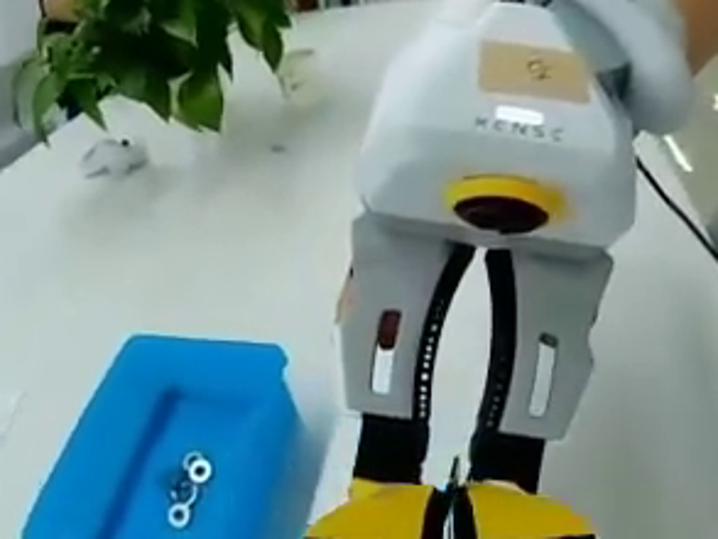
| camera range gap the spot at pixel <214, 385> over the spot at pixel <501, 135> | 23 centimetres. |
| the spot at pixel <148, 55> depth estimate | 52 centimetres. |
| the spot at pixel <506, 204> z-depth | 11 centimetres. |
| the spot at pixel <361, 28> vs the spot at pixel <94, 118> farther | The spot at pixel <361, 28>. |
